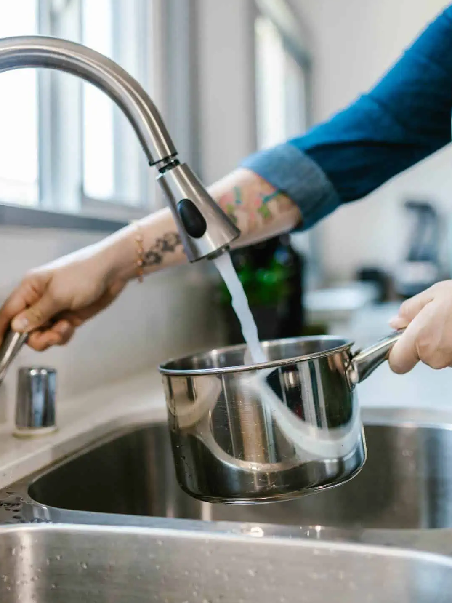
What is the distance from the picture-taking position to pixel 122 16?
1.34 m

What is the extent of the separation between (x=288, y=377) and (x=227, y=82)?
1429 millimetres

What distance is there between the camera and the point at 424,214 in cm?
301

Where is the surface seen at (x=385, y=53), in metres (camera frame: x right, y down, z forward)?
(0.76, -1.18, 3.10)

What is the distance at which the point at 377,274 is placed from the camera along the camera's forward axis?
9.92 feet

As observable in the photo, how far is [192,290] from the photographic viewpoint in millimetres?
1415

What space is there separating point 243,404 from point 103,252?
32 cm

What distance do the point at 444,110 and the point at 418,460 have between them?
0.51 m

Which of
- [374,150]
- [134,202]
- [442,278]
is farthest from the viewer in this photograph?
[442,278]

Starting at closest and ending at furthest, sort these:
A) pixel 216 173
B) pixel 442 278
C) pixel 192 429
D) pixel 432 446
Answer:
pixel 192 429 < pixel 432 446 < pixel 216 173 < pixel 442 278

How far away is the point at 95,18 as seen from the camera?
4.20ft

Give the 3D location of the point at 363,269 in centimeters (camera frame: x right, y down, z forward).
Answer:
(64, -15, 303)

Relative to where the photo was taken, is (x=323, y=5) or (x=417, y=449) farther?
(x=323, y=5)

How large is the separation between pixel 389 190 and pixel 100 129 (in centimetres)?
218

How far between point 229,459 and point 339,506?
1.14 ft

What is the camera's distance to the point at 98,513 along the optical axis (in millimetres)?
482

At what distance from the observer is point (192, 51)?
1465mm

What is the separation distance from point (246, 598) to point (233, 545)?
3 centimetres

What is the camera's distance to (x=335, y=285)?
3198 mm

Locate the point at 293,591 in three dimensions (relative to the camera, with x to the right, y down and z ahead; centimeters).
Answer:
(4, 18, 42)

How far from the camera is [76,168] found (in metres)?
1.06

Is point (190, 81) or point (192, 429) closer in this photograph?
point (192, 429)

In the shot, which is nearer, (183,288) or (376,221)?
(183,288)
